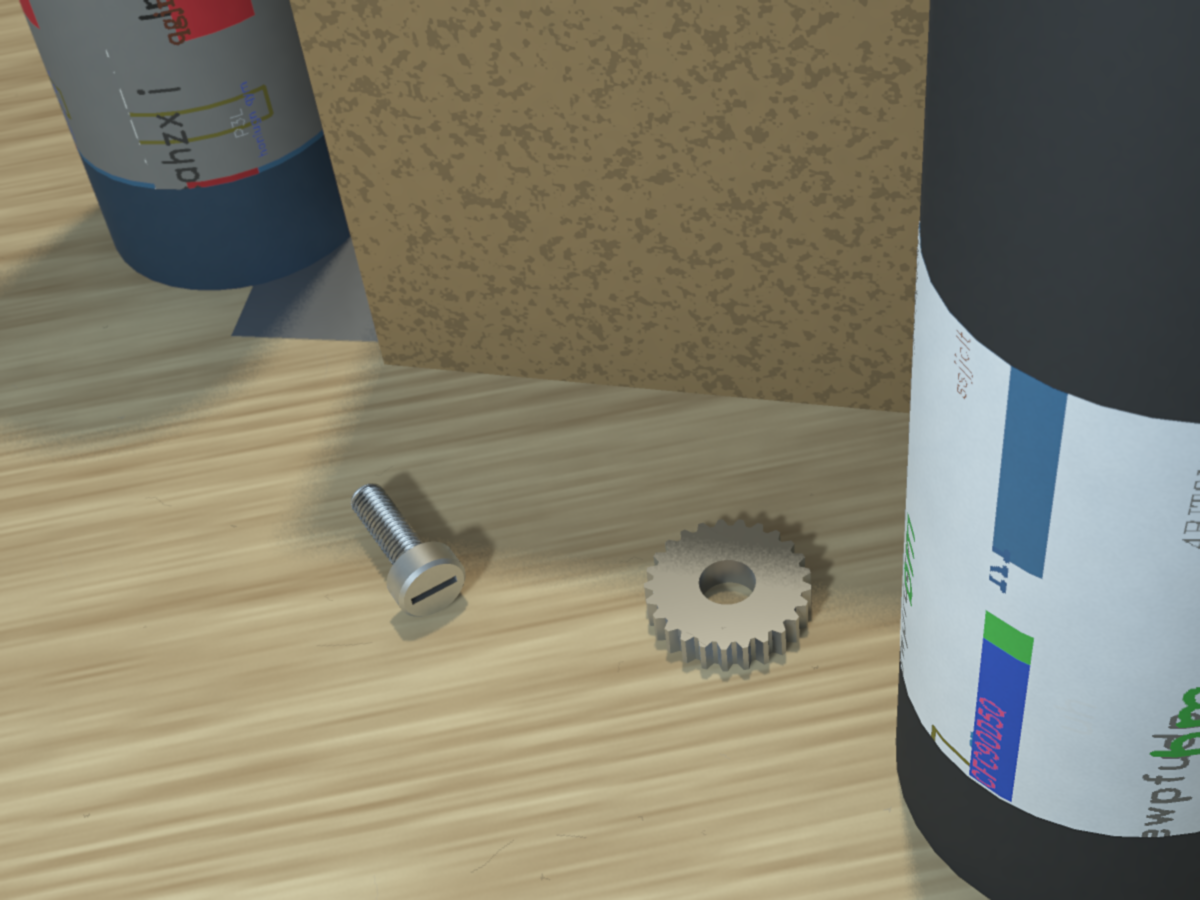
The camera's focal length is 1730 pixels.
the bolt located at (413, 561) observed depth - 43.1 centimeters
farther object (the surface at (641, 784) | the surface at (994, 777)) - The surface at (641, 784)
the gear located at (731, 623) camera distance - 42.0 centimeters
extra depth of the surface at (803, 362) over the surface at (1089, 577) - 18.5 centimeters
